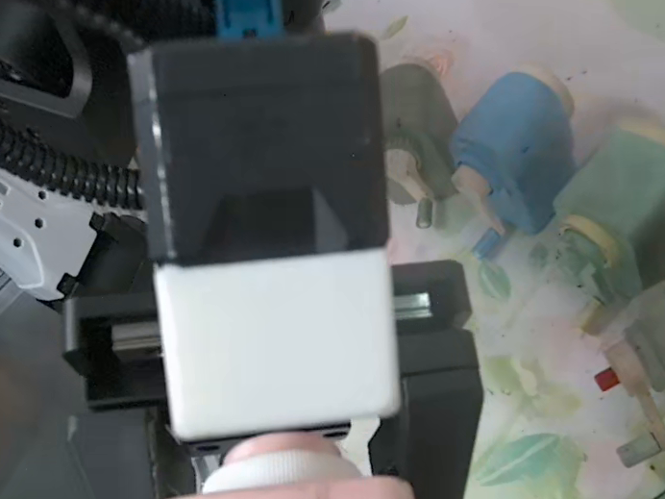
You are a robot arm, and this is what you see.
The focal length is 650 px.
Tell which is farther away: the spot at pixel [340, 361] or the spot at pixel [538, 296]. spot at pixel [538, 296]
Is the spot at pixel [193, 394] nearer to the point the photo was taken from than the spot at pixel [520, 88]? Yes.
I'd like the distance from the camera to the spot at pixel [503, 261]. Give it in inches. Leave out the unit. 18.3
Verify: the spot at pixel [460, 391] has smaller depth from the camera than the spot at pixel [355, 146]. No.
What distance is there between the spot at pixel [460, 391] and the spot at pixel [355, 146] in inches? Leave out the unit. 3.3
